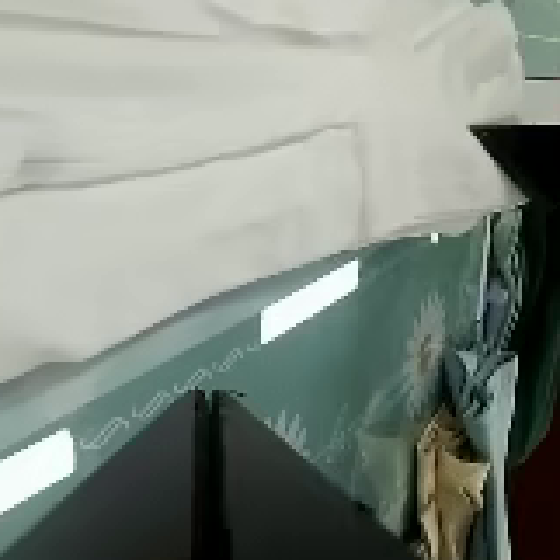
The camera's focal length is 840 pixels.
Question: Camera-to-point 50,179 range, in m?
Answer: 0.308 m.

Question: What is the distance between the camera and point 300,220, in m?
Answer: 0.494 m.

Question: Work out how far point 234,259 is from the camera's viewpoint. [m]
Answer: 0.436 m.

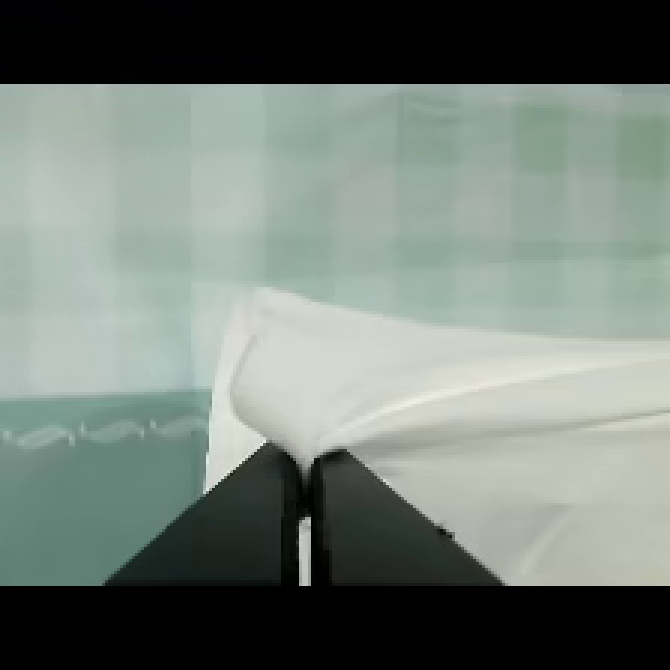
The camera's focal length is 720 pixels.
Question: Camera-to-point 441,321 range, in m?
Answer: 0.422 m.

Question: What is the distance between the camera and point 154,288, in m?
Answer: 0.369 m.

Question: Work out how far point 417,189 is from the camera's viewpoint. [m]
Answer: 0.410 m.

